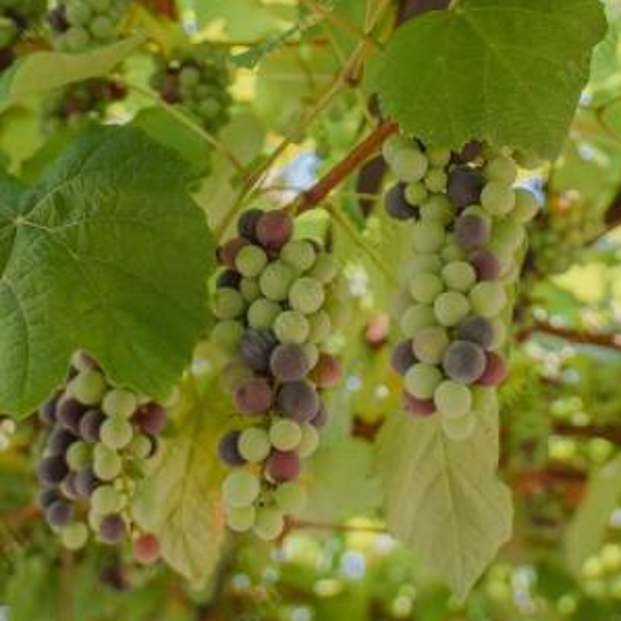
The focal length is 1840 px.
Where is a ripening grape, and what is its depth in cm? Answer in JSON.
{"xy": [271, 364], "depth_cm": 74.0}
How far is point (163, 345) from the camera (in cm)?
73.6
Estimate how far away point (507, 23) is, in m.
0.733
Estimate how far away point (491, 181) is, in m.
0.720
